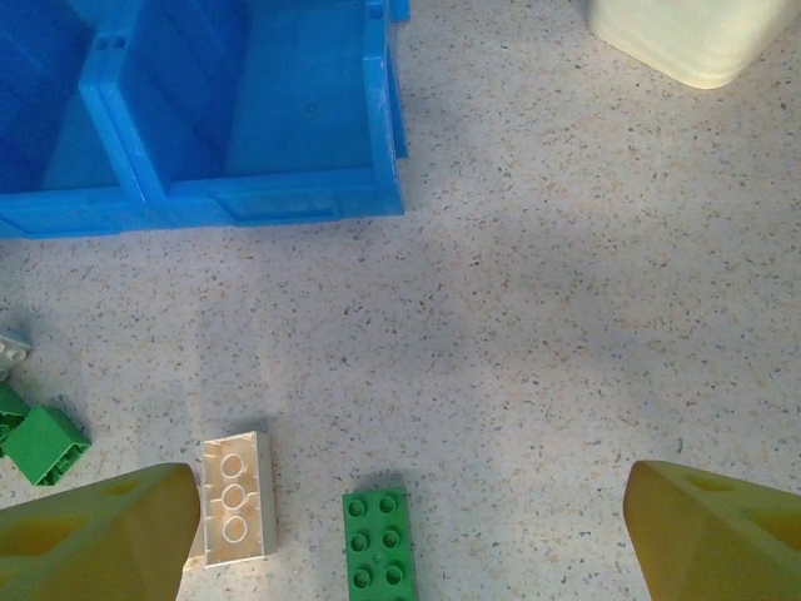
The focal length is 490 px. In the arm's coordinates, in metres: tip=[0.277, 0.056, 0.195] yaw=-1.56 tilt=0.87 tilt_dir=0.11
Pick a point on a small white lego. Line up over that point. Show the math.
Small white lego: pixel (238, 462)
Going straight down, the gripper lands at: (451, 505)
Gap right in the image ≈ -0.113 m
Gap up in the image ≈ 0.022 m
Image right, in the arm's axes = (cos(yaw), sin(yaw)) = (cos(-1.56), sin(-1.56)) = (0.011, -1.000)
Image up, in the arm's axes = (-sin(yaw), cos(yaw)) = (1.000, 0.011)
Move = gap right * image right + gap up * image up = -0.113 * (0.011, -1.000) + 0.022 * (1.000, 0.011) = (0.021, 0.113) m
New position = tip + move = (0.277, 0.056) + (0.021, 0.113) = (0.298, 0.169) m
Length of the move = sqrt(0.021^2 + 0.113^2) = 0.115 m
Lined up before the move (within 0.02 m)? 0.115 >= 0.02, so no
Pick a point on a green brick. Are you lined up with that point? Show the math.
Green brick: pixel (377, 513)
Going straight down, the gripper lands at: (451, 505)
Gap right in the image ≈ -0.037 m
Gap up in the image ≈ -0.005 m
Image right, in the arm's axes = (cos(yaw), sin(yaw)) = (cos(-1.56), sin(-1.56)) = (0.011, -1.000)
Image up, in the arm's axes = (-sin(yaw), cos(yaw)) = (1.000, 0.011)
Move = gap right * image right + gap up * image up = -0.037 * (0.011, -1.000) + (-0.005) * (1.000, 0.011) = (-0.005, 0.037) m
New position = tip + move = (0.277, 0.056) + (-0.005, 0.037) = (0.272, 0.093) m
Length of the move = sqrt((-0.005)^2 + 0.037^2) = 0.037 m
Lined up (within 0.02 m)? 0.037 >= 0.02, so no
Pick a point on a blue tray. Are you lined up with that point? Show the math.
Blue tray: pixel (154, 113)
Going straight down, the gripper lands at: (451, 505)
Gap right in the image ≈ -0.159 m
Gap up in the image ≈ 0.210 m
Image right, in the arm's axes = (cos(yaw), sin(yaw)) = (cos(-1.56), sin(-1.56)) = (0.011, -1.000)
Image up, in the arm's axes = (-sin(yaw), cos(yaw)) = (1.000, 0.011)
Move = gap right * image right + gap up * image up = -0.159 * (0.011, -1.000) + 0.210 * (1.000, 0.011) = (0.208, 0.161) m
New position = tip + move = (0.277, 0.056) + (0.208, 0.161) = (0.485, 0.217) m
Length of the move = sqrt(0.208^2 + 0.161^2) = 0.263 m
Lined up (within 0.02 m)? 0.263 >= 0.02, so no
